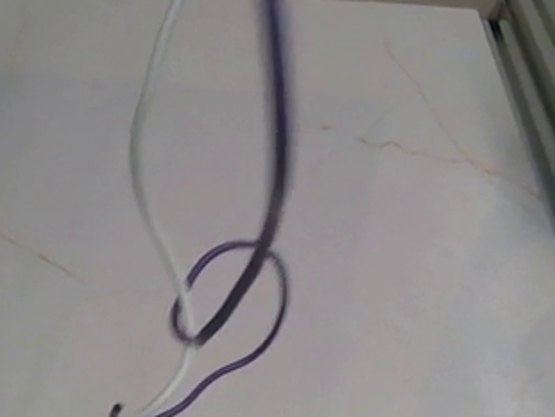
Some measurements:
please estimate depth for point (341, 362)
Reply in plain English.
Somewhere near 275 millimeters.
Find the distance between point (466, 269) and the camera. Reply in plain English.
It's 324 millimeters away.
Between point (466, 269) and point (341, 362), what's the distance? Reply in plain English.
My estimate is 84 millimeters.
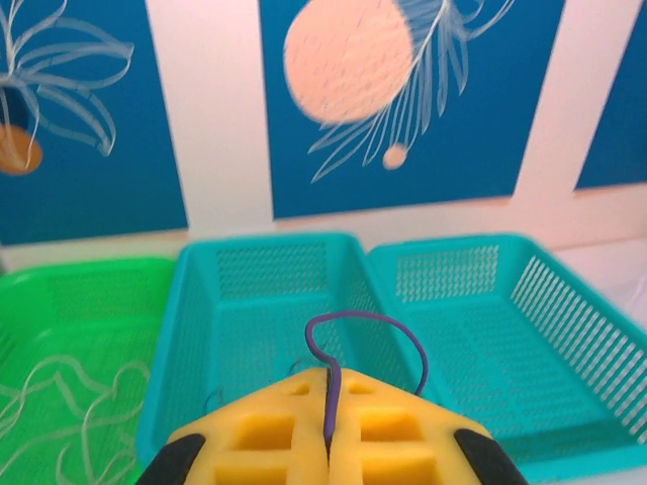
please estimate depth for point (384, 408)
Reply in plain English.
Somewhere near 72 millimeters.
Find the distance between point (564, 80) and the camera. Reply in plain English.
It's 593 millimeters away.
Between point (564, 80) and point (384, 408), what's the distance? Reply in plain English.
My estimate is 686 millimeters.
